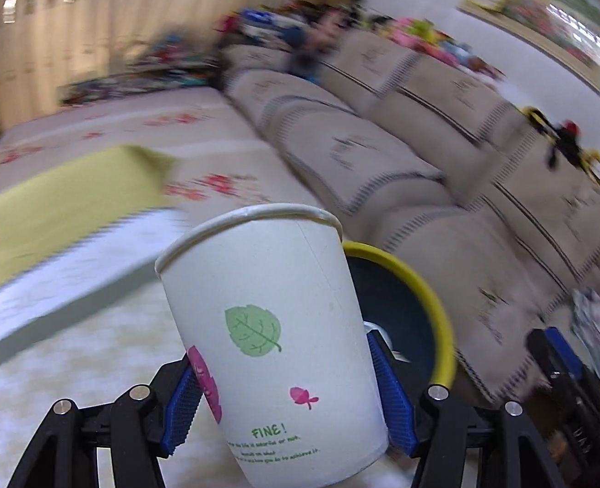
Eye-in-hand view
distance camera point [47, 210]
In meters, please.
It's 0.194 m away.
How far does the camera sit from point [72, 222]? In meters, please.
Roughly 0.201 m.
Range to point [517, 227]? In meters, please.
The camera is 0.930 m from point [517, 227].
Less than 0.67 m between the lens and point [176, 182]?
No.
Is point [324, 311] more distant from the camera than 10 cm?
No.
